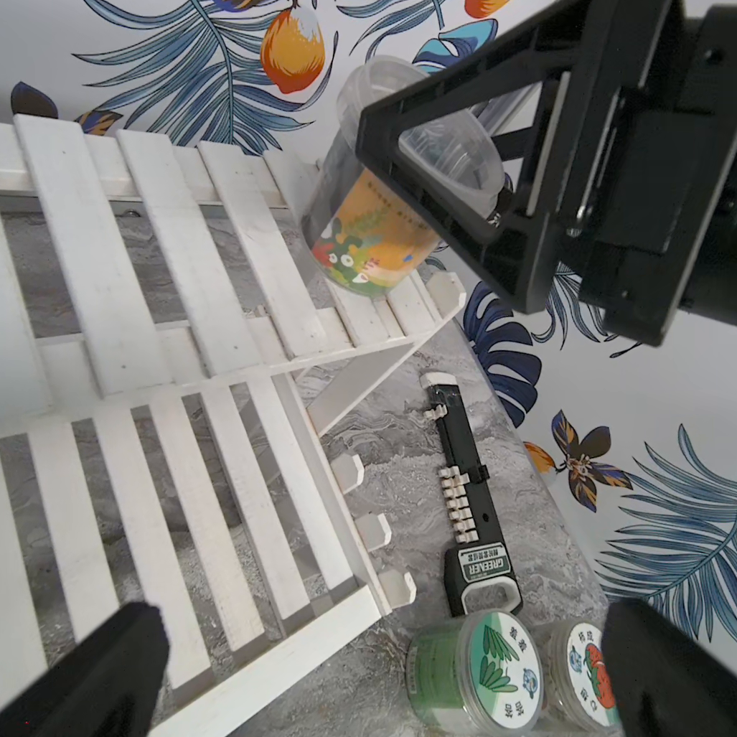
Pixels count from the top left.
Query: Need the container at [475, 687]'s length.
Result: 11 cm
